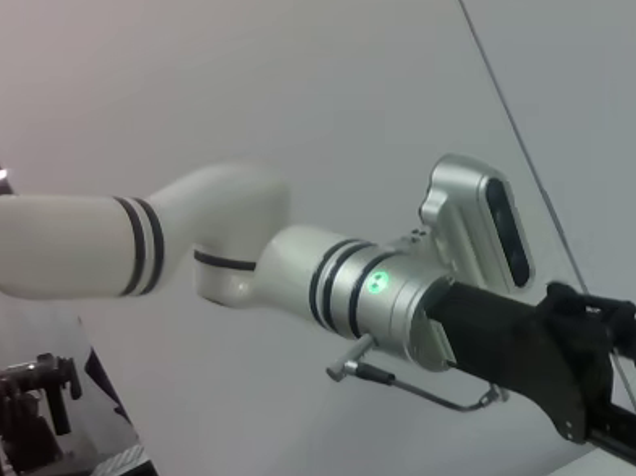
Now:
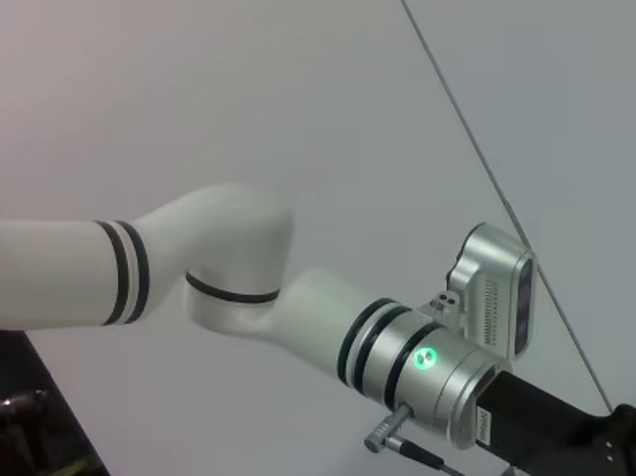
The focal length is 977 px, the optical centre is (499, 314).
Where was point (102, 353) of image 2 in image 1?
[137, 316]
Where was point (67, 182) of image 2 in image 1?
[112, 145]
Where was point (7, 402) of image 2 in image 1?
[31, 366]
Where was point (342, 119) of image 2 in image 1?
[385, 98]
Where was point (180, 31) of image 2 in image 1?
[232, 2]
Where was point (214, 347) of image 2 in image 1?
[247, 316]
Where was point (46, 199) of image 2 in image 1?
[91, 161]
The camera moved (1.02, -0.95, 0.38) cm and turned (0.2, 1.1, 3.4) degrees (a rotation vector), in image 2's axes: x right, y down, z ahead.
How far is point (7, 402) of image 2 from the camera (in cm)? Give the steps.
Match in image 1: (31, 366)
Lens distortion: too large to triangulate
Depth by eye ≈ 218.5 cm
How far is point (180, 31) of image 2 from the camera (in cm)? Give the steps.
Match in image 1: (232, 2)
Lens distortion: small
Without the rotation = (232, 2) rotated by (-0.2, -1.1, -3.4) degrees = (194, 21)
Shift in x = 194 − 180 = 14 px
Pixels from centre = 194 − 499 = -305 px
Depth = (focal length × move right − pixels from centre × move ahead) ÷ shift = (977 × 1.02 − (-305) × 0.38) ÷ 14 = (996.54 − (-115.9)) ÷ 14 = 1112.44 ÷ 14 = 79.5 cm
